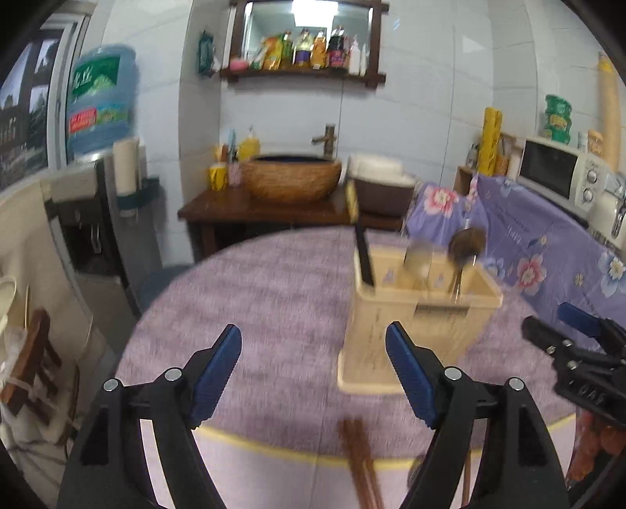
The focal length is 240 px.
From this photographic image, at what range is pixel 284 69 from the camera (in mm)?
785

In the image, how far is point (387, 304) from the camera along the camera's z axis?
0.18 m

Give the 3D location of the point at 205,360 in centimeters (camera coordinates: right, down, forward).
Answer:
(-4.1, 3.7, 7.9)

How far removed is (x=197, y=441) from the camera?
0.18 metres

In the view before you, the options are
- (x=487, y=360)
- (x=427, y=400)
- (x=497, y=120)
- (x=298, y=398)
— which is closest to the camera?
(x=427, y=400)

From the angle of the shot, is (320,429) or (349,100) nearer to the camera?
(320,429)

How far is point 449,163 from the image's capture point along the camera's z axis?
1.09 metres

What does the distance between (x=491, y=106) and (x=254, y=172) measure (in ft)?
4.52

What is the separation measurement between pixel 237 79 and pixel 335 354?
1.20 m

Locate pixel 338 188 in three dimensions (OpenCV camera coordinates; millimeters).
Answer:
(107, -330, 1023)

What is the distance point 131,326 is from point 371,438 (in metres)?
0.95

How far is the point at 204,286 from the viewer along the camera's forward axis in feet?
1.32

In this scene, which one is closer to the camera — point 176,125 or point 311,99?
point 176,125

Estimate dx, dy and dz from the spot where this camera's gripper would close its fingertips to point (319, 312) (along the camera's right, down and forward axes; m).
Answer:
(0.009, 0.043, 0.239)

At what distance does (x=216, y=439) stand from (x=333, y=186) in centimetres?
82.7

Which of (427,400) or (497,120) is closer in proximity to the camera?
(427,400)

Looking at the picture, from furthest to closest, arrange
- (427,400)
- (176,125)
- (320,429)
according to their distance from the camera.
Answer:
(176,125), (320,429), (427,400)

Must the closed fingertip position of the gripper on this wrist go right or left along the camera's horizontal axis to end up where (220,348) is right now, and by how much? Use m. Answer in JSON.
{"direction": "left", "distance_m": 0.038}

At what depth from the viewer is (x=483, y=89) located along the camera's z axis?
82.6 cm

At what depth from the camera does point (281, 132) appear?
1023mm

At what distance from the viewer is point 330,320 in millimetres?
356

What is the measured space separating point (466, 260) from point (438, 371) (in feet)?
0.58

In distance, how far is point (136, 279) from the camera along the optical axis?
2.367 feet

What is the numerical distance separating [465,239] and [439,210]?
63.2 cm

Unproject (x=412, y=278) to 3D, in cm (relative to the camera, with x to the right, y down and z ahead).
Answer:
(10.1, 1.6, 23.2)

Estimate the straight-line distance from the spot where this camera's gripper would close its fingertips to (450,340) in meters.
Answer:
0.15

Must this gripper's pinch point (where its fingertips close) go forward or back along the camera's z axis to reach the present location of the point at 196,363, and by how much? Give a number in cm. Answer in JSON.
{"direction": "back", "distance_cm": 5.4}
